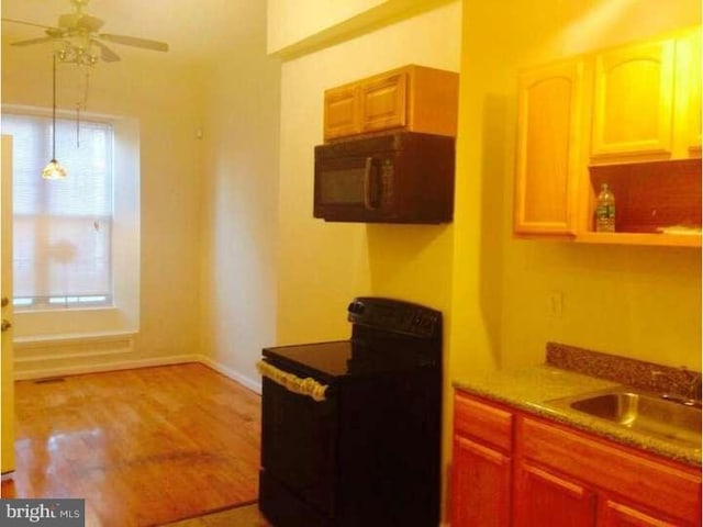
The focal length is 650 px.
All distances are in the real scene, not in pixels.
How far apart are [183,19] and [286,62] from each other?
1.19 meters

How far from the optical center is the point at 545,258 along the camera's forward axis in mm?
2795

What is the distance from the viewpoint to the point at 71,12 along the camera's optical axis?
14.6 feet

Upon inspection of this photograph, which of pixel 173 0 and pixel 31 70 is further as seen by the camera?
pixel 31 70

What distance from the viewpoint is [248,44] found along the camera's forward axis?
17.4 feet

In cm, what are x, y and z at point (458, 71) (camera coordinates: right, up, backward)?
(47, 84, -282)

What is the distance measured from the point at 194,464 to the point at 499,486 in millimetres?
2132

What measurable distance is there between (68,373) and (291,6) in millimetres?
3939

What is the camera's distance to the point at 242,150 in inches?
219

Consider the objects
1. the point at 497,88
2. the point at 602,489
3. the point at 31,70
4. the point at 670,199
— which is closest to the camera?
the point at 602,489

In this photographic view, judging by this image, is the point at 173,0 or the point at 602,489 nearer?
the point at 602,489

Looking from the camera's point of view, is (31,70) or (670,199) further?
(31,70)

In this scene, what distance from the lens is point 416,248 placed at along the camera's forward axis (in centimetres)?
306

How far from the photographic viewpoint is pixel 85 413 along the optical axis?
15.6ft

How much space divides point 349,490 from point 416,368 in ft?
1.91

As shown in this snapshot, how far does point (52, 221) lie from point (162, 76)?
1673 millimetres

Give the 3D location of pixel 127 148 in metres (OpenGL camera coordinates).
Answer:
(-2.10, 1.08, -6.07)

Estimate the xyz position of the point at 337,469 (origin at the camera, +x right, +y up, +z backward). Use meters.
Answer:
(-0.06, -0.84, -2.62)

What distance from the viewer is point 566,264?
2705mm

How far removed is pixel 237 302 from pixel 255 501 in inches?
103

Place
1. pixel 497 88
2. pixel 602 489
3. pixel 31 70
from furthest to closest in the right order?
pixel 31 70 → pixel 497 88 → pixel 602 489

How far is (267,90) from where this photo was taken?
5133mm

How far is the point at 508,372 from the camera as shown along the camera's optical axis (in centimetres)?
261
